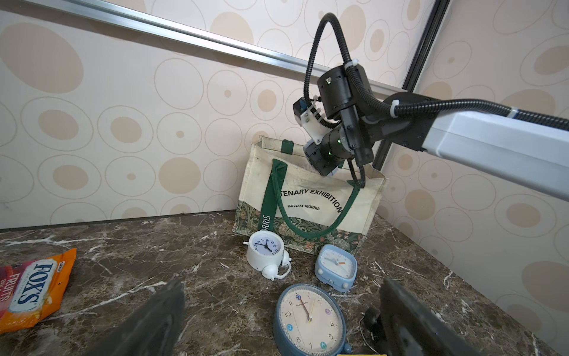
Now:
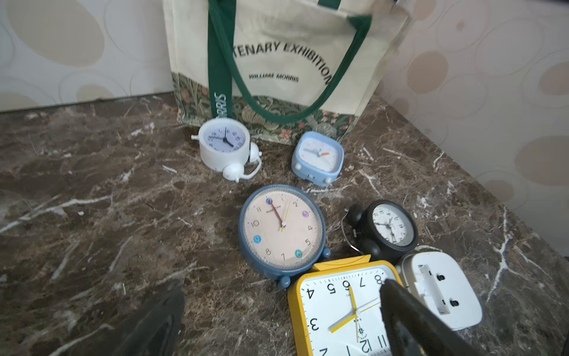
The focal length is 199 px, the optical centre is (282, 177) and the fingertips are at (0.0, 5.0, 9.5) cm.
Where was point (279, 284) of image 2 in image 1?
out of view
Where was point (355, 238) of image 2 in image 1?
[373, 341]
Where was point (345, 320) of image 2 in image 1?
out of view
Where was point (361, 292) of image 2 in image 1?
out of view
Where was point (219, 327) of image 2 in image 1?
out of view
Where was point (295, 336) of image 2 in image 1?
out of view
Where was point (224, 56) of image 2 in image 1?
[275, 195]
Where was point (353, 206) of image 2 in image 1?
[369, 309]
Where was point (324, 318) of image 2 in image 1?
out of view
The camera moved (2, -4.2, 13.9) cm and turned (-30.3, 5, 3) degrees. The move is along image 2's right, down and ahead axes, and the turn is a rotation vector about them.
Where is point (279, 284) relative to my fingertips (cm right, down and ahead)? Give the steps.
In image 1: out of view, so can't triangulate
Estimated depth: about 24.3 cm
Right of the camera: about -0.3 cm
Down from the camera: about 12.1 cm
Offset = (right, down, depth) - fingertips = (-0.3, 12.1, 24.3) - (0.0, 5.0, 9.5) = (-0.3, 7.1, 14.8) cm
Between the fingers? no
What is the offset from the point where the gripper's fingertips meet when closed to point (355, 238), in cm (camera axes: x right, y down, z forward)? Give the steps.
In image 1: (373, 341)
Lens distortion: small, but non-square pixels can throw off triangulation
Estimated depth: about 31.8 cm
Right of the camera: about 11.7 cm
Down from the camera: about 9.0 cm
Offset = (right, down, depth) - fingertips = (11.7, 9.0, 31.8) - (0.0, 5.0, 9.5) = (11.7, 4.0, 22.3) cm
Between the fingers? no
